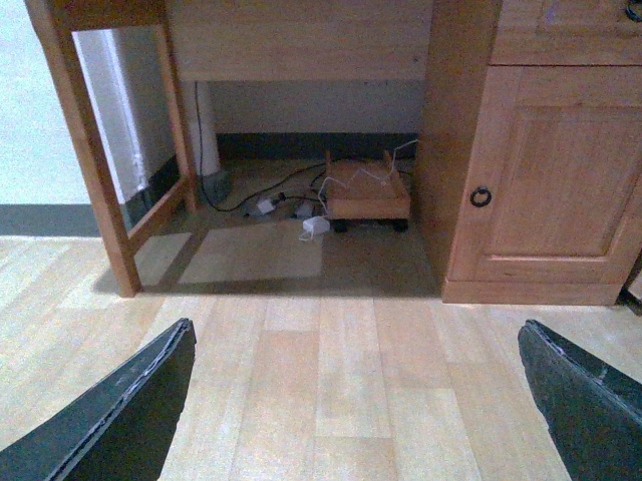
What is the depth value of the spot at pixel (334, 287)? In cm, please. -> About 101.0 cm from the camera.
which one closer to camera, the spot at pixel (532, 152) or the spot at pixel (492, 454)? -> The spot at pixel (492, 454) sits closer.
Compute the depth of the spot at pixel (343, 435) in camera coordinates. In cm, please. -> Its depth is about 66.7 cm.
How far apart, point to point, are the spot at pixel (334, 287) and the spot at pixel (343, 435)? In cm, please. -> I'd say 40.4 cm.
